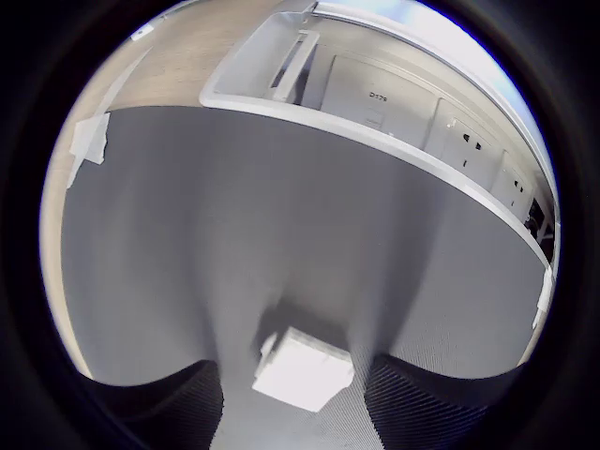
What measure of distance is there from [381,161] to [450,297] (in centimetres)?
5.4

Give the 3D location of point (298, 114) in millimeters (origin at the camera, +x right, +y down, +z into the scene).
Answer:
(-1, -39, 79)

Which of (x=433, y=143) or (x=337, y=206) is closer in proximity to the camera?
(x=337, y=206)

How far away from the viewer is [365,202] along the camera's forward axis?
0.079 meters

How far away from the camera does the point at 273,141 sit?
80 millimetres

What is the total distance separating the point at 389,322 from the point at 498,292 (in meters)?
0.059

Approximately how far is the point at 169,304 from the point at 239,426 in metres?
0.066

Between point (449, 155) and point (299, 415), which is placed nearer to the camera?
point (299, 415)

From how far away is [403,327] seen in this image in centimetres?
7.8

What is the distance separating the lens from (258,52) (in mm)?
86

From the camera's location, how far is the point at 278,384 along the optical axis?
70mm

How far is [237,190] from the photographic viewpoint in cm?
8.0

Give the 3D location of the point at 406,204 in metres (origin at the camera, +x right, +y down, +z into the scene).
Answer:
(0.033, -0.009, 0.079)

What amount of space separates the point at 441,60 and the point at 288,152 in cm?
12.2

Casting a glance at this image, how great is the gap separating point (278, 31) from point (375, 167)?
0.289ft

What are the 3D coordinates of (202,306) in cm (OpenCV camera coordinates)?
(-3.4, 2.5, 8.0)

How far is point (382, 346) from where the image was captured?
78 mm

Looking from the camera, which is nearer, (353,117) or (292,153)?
(292,153)

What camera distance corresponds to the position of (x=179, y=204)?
0.265 ft

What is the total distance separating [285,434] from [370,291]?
0.079 m

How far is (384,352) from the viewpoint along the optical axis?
7.8cm
